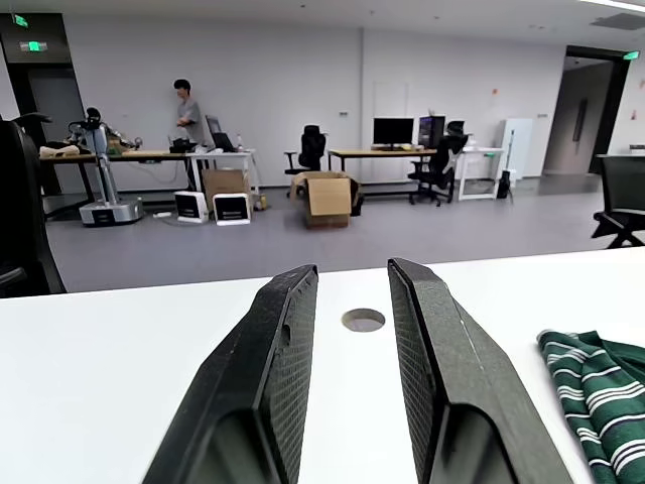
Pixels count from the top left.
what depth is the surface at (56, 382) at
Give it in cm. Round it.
About 30 cm.
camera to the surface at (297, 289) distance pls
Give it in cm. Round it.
About 8 cm.
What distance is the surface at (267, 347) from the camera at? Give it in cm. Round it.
About 6 cm.
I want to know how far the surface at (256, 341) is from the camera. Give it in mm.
About 61 mm.
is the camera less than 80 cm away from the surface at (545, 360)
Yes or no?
Yes.
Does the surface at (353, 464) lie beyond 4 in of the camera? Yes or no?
Yes.
